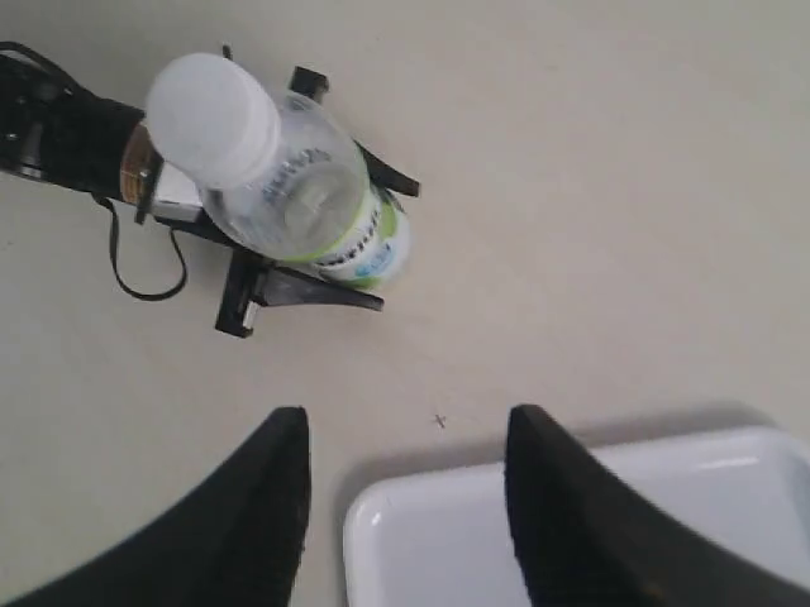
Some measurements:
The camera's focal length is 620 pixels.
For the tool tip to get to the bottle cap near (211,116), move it 62 millimetres to the left, 52 millimetres up and 109 millimetres forward.
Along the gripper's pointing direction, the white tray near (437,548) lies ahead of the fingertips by 184 millimetres.
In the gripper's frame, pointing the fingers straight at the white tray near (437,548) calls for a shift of 20 millimetres to the right and 197 millimetres down.
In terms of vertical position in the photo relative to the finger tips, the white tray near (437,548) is further down.
